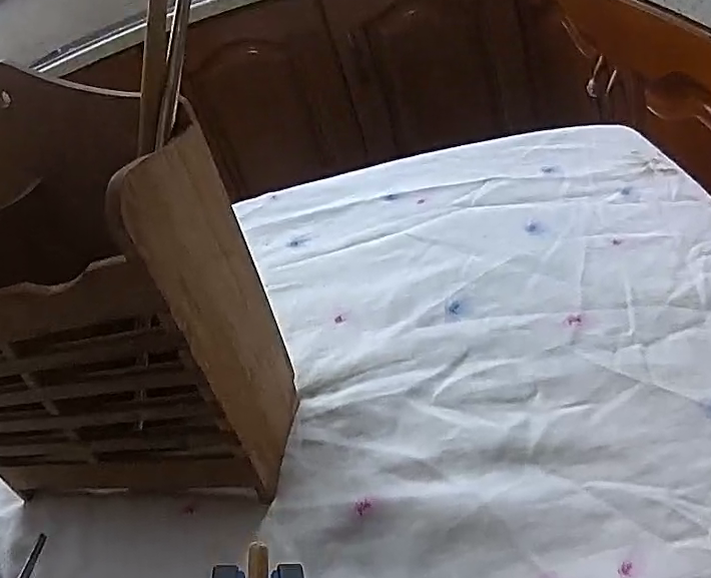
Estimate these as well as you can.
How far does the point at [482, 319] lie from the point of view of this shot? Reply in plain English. The point at [482, 319] sits 28.8 cm from the camera.
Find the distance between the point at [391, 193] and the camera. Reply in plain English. Looking through the camera, the point at [391, 193] is about 41.2 cm away.
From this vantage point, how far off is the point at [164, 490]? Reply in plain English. From where the picture was taken, the point at [164, 490] is about 24.5 cm away.
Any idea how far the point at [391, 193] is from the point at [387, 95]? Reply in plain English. Measured in 3D, the distance from the point at [391, 193] to the point at [387, 95] is 83.8 cm.
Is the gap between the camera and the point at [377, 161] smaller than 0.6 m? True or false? False.
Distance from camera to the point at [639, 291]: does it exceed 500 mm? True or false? False.
